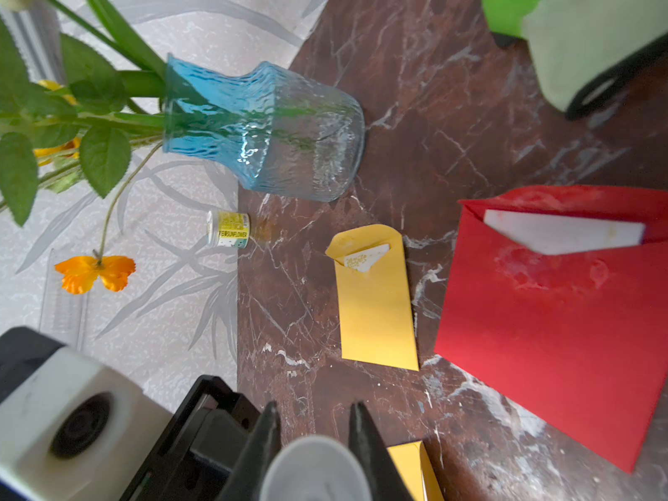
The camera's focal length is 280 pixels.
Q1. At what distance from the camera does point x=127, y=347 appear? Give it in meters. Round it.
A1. approximately 0.62 meters

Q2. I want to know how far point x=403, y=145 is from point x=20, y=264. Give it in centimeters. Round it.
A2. approximately 78 centimeters

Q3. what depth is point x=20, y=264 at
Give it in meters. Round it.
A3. approximately 0.54 meters

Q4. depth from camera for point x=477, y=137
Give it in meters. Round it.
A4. approximately 0.21 meters

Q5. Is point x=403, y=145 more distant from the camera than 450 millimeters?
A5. no

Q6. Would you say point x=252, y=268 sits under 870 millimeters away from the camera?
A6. yes

